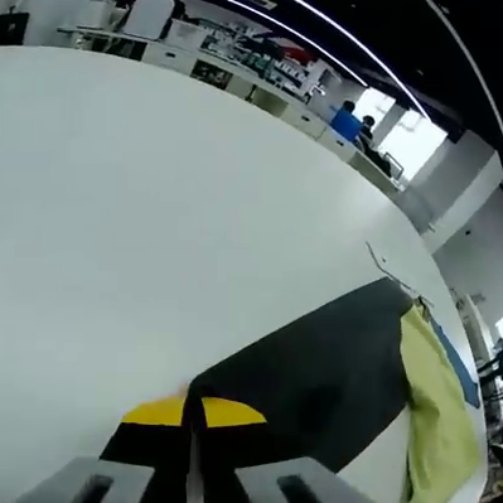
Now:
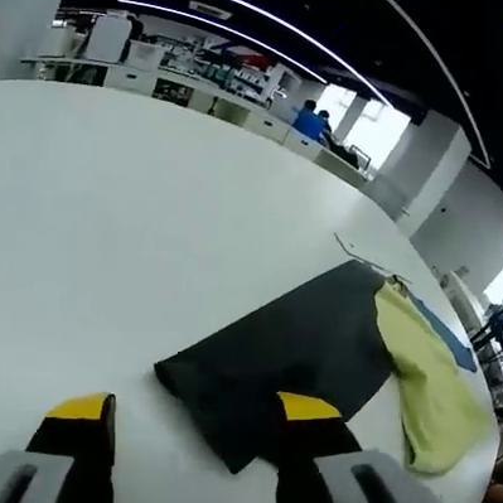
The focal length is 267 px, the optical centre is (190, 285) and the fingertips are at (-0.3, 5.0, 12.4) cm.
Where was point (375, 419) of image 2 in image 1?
[384, 451]
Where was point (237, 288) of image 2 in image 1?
[271, 296]
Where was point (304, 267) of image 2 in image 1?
[338, 280]
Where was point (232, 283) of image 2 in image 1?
[267, 290]
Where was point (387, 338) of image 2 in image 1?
[408, 366]
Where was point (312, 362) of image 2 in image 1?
[336, 387]
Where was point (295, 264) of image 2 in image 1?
[330, 275]
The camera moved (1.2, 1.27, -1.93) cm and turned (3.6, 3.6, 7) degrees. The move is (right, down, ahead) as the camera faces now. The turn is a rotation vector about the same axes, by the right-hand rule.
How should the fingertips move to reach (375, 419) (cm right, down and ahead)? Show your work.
Match in image 1: (384, 451)
Lens distortion: too large to triangulate
Depth by eye ≈ 17.0 cm
Right of the camera ≈ 16.3 cm
Down from the camera ≈ 11.8 cm
Offset = (right, down, depth) - fingertips = (16.3, 11.8, 17.0) - (-0.3, 5.0, 12.4) = (16.6, 6.8, 4.6) cm
Between the fingers? no
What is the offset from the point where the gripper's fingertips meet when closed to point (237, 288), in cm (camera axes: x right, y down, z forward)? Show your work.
Match in image 1: (271, 296)
Lens distortion: too large to triangulate
Depth by eye ≈ 21.3 cm
Right of the camera = (x - centre x) · depth / focal length = (237 - 190) · 21.3 / 267 = 3.7 cm
Down from the camera = (y - centre y) · depth / focal length = (288 - 285) · 21.3 / 267 = 0.2 cm
Offset = (right, down, depth) - fingertips = (3.7, 0.2, 21.3) - (-0.3, 5.0, 12.4) = (4.0, -4.8, 8.9) cm
Between the fingers? no
